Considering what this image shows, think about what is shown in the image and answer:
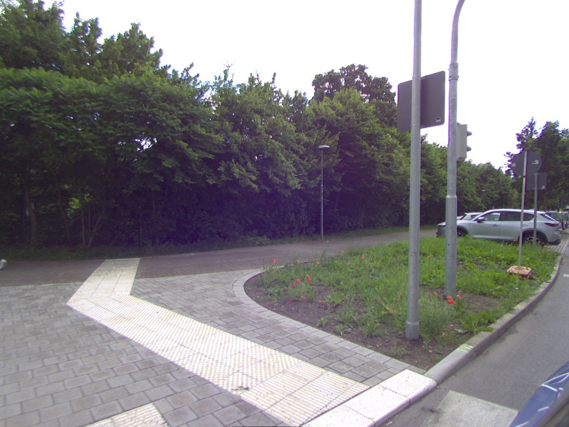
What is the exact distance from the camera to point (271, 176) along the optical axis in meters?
12.0

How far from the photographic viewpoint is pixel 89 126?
9.33 m

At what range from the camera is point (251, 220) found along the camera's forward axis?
1410 cm

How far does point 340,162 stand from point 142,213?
11.3 metres

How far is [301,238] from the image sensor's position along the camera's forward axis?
15118 mm

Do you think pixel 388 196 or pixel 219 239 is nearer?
pixel 219 239

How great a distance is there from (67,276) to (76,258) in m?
2.79

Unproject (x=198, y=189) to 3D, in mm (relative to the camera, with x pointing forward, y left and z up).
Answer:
(12646, 3123, 843)

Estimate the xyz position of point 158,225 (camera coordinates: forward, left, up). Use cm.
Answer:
(1177, 427, -37)

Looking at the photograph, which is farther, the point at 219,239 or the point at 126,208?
the point at 219,239

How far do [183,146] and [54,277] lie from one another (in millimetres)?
5180

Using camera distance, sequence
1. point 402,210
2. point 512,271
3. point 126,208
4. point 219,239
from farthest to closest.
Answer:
point 402,210, point 219,239, point 126,208, point 512,271

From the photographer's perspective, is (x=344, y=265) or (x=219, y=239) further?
(x=219, y=239)

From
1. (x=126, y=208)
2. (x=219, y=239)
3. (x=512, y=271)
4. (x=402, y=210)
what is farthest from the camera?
(x=402, y=210)

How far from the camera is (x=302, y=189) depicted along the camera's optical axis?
15.9 metres

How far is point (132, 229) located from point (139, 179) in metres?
2.75

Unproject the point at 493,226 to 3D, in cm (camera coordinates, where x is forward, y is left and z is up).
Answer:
(1515, -873, -50)

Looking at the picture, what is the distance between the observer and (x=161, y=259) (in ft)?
30.5

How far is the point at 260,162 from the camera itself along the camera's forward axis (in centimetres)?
1326

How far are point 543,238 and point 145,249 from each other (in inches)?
581

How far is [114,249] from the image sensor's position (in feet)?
34.5

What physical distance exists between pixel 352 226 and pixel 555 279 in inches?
595

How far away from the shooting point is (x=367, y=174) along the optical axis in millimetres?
18506
